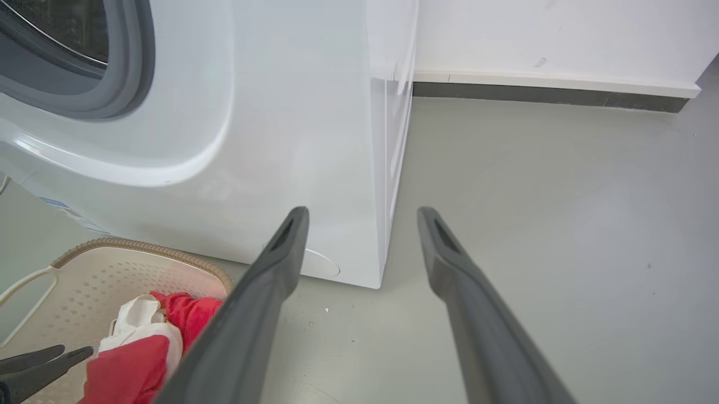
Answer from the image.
The range offset of the dark skirting strip at column 550, row 95 beyond pixel column 425, row 312 is 271 mm.
The camera sees the porthole at column 130, row 73 at a depth of 213 mm.
The photo places pixel column 475, row 336 at a depth of 66 mm.
Pixel column 174, row 357 is at a depth of 341 mm.
